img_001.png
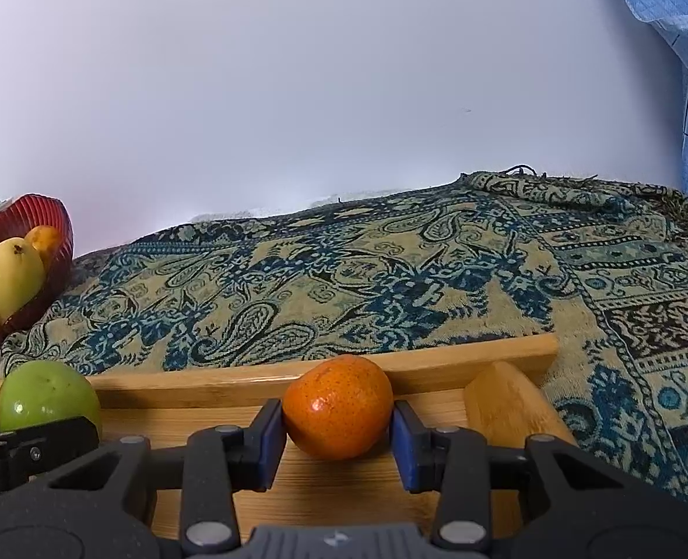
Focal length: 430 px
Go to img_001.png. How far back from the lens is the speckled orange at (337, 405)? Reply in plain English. 12.6 cm from the camera.
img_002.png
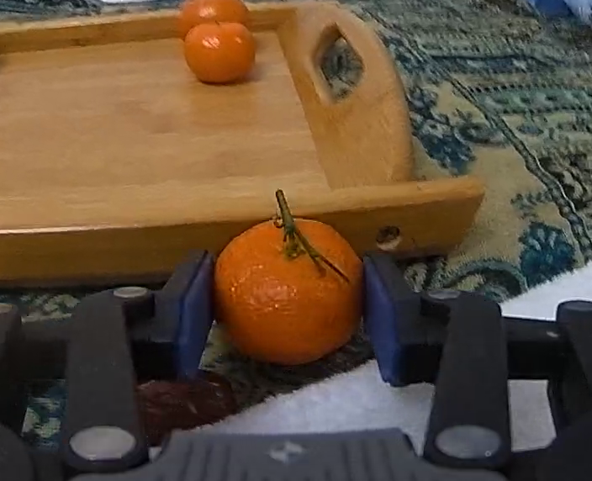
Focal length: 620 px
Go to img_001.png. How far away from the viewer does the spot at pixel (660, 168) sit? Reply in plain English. 46.7 cm from the camera.
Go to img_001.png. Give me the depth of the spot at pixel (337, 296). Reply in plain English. About 28.6 cm from the camera.
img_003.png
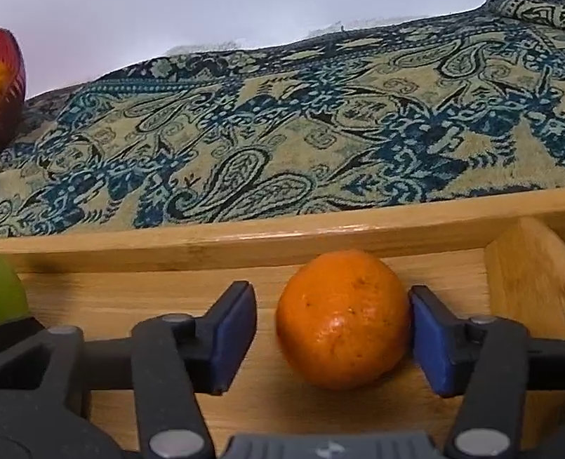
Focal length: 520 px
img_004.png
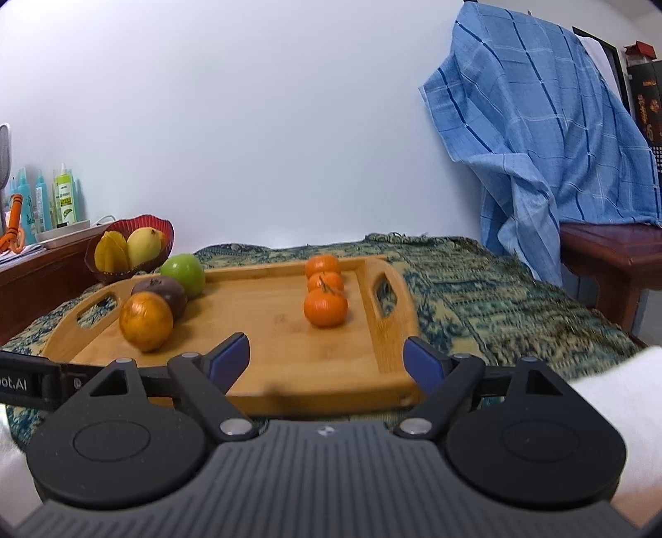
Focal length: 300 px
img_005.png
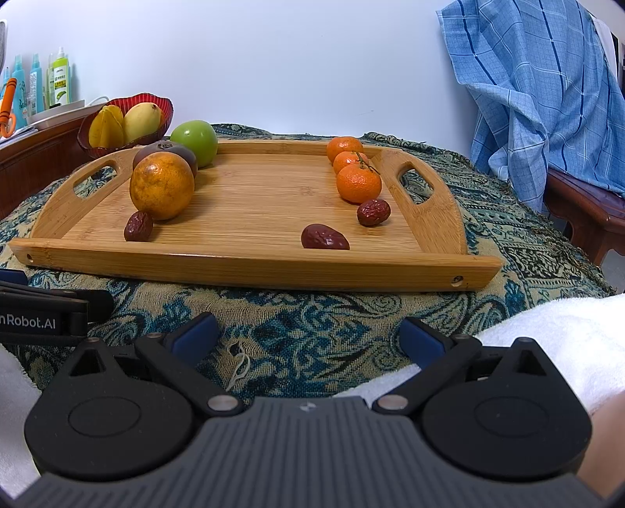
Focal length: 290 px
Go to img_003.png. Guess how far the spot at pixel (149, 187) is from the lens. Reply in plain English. I'd estimate 30.8 cm.
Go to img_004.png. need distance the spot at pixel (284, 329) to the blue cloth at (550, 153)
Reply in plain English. Roughly 69.8 cm in a straight line.
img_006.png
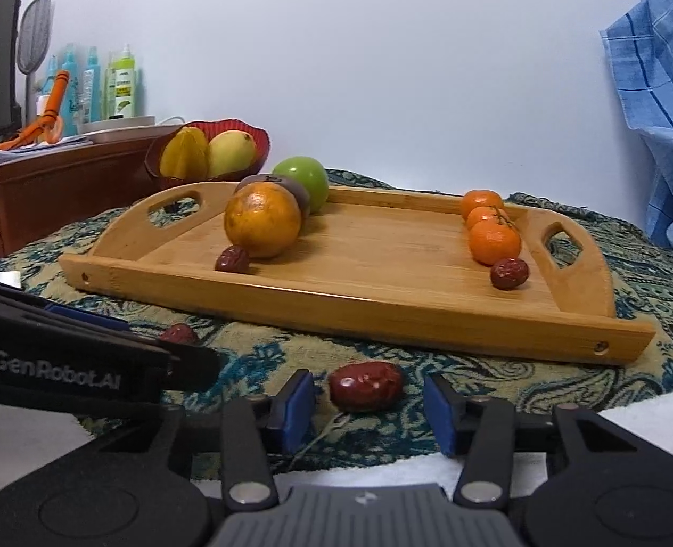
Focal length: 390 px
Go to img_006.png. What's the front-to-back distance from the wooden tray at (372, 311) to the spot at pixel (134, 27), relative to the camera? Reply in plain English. Just about 61.1 cm.
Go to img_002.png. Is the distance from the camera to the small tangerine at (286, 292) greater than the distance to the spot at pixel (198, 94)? Nope
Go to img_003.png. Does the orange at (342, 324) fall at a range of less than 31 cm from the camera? Yep
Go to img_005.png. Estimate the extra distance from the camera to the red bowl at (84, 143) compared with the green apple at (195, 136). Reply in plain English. 13.8 cm.
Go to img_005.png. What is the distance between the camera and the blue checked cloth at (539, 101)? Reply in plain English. Maybe 46.3 cm.
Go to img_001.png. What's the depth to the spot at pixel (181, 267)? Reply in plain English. The spot at pixel (181, 267) sits about 39.7 cm away.
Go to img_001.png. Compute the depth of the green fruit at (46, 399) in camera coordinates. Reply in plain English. Its depth is about 15.6 cm.
